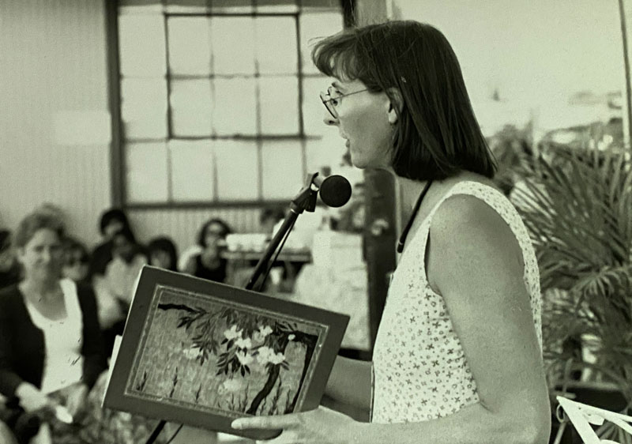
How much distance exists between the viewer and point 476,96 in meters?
3.46

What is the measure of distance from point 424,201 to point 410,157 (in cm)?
8

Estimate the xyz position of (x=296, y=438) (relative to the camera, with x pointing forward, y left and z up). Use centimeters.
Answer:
(124, 3, -30)

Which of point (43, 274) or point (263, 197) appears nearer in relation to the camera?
point (43, 274)

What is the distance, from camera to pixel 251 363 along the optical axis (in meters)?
1.31

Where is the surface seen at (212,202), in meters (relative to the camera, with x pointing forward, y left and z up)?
(5.70, 0.66, 0.12)

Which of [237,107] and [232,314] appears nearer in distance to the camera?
[232,314]

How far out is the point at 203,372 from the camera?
1.30 metres

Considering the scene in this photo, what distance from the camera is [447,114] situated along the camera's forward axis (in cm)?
128

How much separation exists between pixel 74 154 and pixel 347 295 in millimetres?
2662

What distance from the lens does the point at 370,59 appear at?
1296 mm

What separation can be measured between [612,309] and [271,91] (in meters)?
3.36

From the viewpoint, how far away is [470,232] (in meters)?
1.13

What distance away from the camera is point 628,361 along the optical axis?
246cm

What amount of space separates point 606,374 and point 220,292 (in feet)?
5.47

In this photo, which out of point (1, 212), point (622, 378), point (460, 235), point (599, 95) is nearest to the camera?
point (460, 235)

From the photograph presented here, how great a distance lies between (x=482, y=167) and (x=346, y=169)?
246 centimetres

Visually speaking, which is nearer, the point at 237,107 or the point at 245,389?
the point at 245,389

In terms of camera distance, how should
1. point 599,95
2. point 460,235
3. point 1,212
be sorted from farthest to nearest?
point 1,212 > point 599,95 > point 460,235

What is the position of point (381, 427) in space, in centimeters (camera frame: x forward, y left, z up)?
(120, -9, -27)

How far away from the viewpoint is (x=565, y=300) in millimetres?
2564

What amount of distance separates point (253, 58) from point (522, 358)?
460 cm

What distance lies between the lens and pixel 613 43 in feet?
10.8
